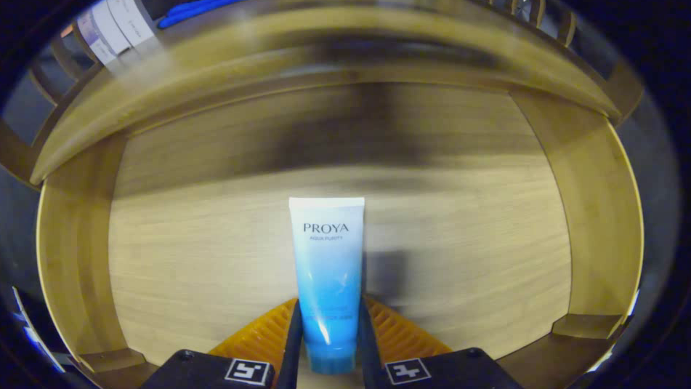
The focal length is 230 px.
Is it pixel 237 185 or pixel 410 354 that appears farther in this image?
pixel 237 185

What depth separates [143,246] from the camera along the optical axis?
6.04 inches

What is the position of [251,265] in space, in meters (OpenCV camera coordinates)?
(-0.066, 0.057, 0.149)

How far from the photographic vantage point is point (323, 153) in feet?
0.59

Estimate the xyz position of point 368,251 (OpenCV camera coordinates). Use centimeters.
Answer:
(1.6, 4.4, 15.4)

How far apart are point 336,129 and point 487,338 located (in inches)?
9.32

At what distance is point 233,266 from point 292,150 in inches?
4.41

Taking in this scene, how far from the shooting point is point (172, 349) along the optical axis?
0.381 feet

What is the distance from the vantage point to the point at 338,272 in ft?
0.38

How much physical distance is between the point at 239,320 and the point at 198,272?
54mm

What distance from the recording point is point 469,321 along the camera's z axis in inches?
5.21

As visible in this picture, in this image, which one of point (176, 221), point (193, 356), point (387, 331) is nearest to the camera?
point (193, 356)

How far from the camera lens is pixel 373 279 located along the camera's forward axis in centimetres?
14.7

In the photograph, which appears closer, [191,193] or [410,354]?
[410,354]

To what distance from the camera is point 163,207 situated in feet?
0.55

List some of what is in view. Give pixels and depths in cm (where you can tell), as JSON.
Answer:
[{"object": "drawer", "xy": [479, 235]}, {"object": "bench", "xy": [327, 23]}, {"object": "tube", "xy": [327, 271], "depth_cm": 11.4}]

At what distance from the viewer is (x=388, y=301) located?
14.2 cm

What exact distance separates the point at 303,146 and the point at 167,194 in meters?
0.14
